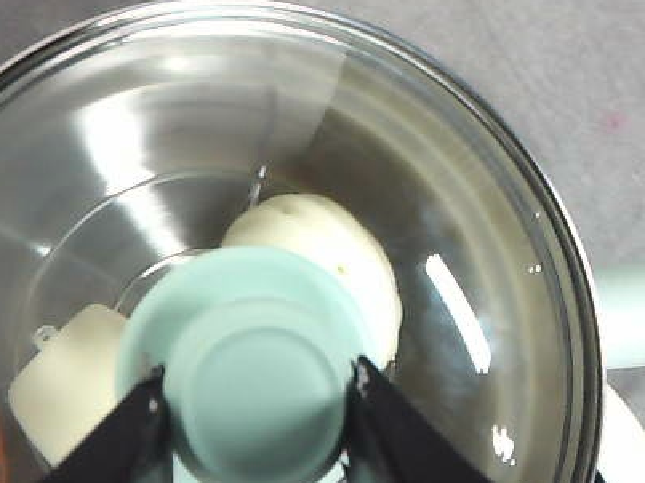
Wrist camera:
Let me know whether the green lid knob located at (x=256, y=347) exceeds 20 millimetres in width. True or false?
true
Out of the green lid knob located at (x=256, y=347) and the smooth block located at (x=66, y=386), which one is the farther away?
the smooth block
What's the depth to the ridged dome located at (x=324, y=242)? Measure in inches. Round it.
7 inches
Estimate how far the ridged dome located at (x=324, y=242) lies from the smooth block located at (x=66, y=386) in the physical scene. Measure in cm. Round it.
7 centimetres
